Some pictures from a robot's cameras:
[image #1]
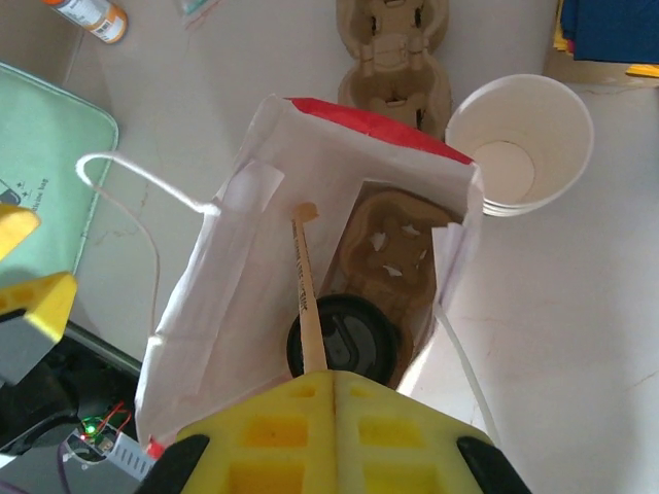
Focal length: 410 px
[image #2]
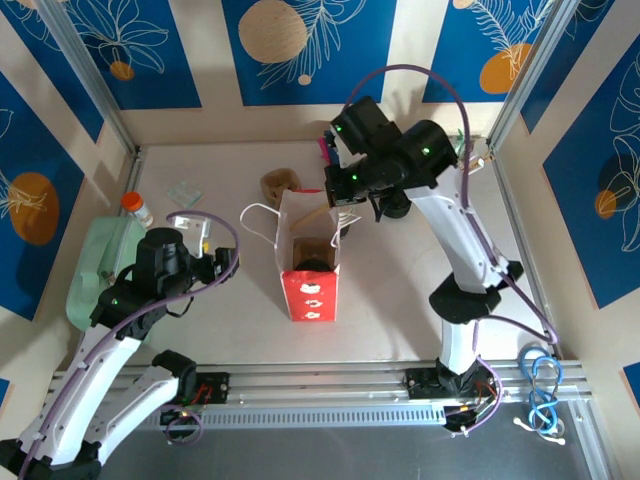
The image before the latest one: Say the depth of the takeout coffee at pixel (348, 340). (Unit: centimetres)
31.2 cm.
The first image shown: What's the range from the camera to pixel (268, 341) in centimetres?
33.9 cm.
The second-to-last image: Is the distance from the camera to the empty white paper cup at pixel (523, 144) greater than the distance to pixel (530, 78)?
Yes.
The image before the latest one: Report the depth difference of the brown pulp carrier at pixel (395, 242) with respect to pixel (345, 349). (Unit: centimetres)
11.4 cm.
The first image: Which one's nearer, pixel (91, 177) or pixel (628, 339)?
Pixel (628, 339).
